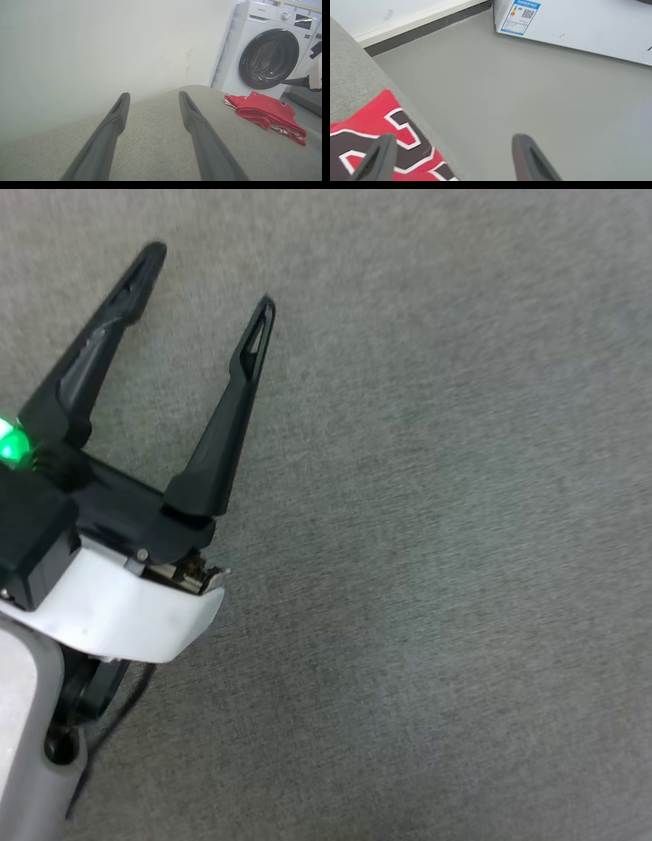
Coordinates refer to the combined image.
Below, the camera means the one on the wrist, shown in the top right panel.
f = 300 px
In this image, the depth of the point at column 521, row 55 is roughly 79 centimeters.
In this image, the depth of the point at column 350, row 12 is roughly 55 centimeters.
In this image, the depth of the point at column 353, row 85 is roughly 23 centimeters.
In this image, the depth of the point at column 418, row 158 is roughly 16 centimeters.
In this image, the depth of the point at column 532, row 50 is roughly 82 centimeters.
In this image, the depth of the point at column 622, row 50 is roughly 86 centimeters.
